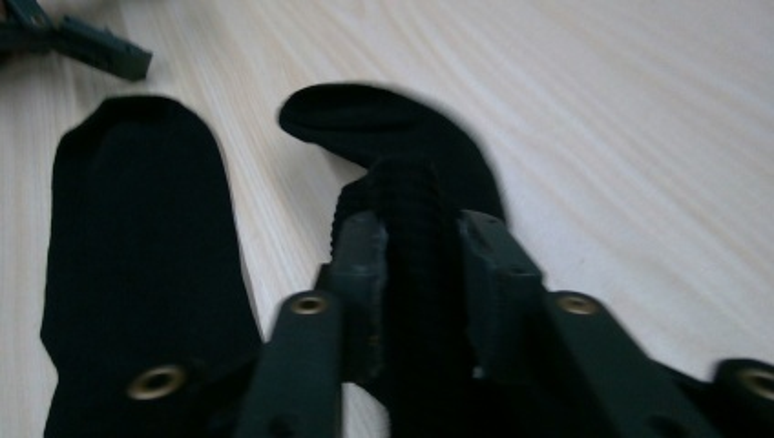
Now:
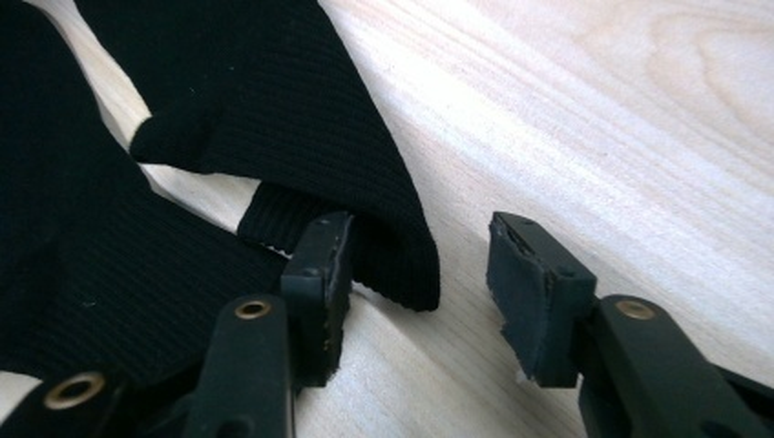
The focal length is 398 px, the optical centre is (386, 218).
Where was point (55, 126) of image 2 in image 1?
[187, 269]
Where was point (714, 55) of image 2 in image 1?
out of view
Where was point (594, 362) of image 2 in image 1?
on the gripper
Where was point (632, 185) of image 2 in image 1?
out of view
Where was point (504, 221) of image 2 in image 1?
on the gripper
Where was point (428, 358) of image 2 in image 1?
out of view
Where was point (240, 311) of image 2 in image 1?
on the gripper
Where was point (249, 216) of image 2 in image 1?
out of view
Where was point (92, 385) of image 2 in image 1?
on the gripper
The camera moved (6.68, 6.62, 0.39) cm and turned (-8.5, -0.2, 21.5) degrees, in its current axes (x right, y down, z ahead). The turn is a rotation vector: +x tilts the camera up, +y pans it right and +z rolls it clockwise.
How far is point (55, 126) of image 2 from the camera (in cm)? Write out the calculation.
In image 1: (187, 269)
Lens distortion: small
Without the rotation = (187, 269) rotated by (8.5, 0.2, -21.5) degrees = (214, 278)
Disparity in x = 214 - 55 = 159 px
Pixels from centre = 214 - 386 = -172 px
Depth = (focal length × move right - pixels from centre × move ahead) / disparity = (398 × 6.68 - (-172) × 0.39) / 159 = (2658.64 - (-67.08)) / 159 = 2725.72 / 159 = 17.1 cm
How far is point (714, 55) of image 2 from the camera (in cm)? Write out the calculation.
In image 1: out of view, so can't triangulate
Depth by eye ≈ 11.4 cm
